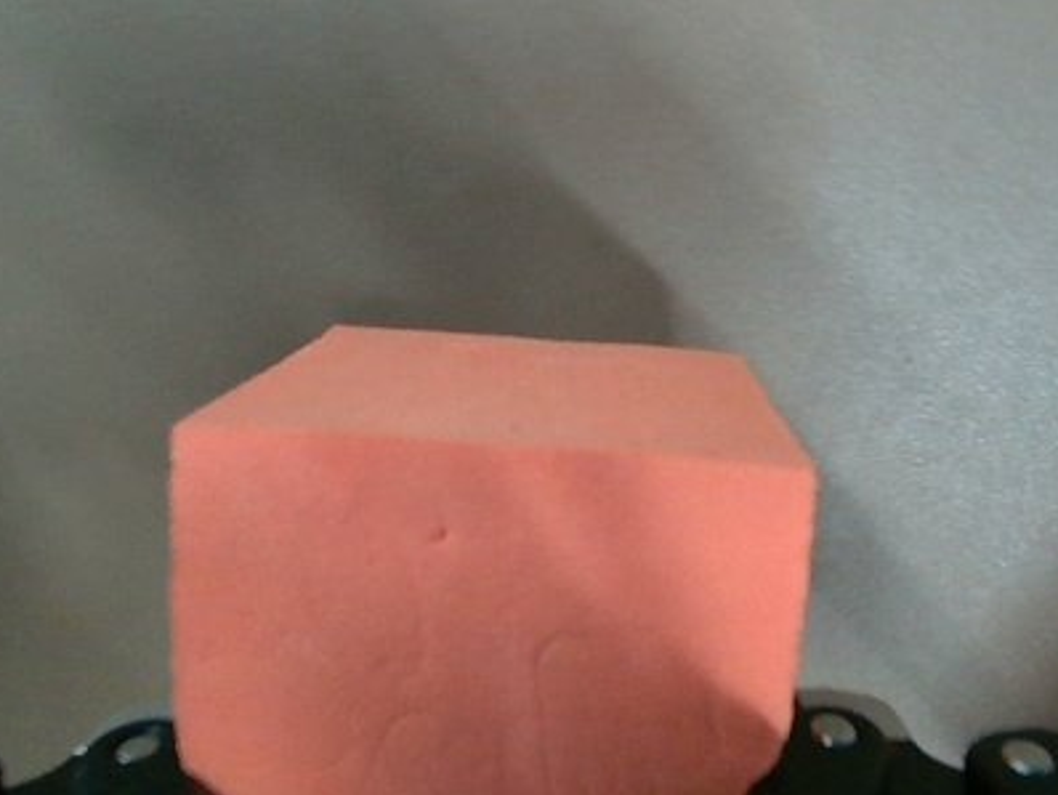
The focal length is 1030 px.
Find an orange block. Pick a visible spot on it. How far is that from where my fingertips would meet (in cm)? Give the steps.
Where the fingertips would meet: pixel (515, 626), depth ≈ 16.4 cm
Orange block: pixel (490, 572), depth ≈ 9.7 cm
Forward = object depth - fingertip depth = 9.7 - 16.4 = -6.7 cm
Right of the fingertips ≈ 0.2 cm
Down from the fingertips ≈ -2.9 cm
Total distance = sqrt(forward^2 + right^2 + down^2) = sqrt((-6.7)^2 + 0.2^2 + (-2.9)^2) = 7.3 cm
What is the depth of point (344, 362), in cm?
13.5
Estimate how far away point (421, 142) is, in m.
0.190
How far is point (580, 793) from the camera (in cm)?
9.9
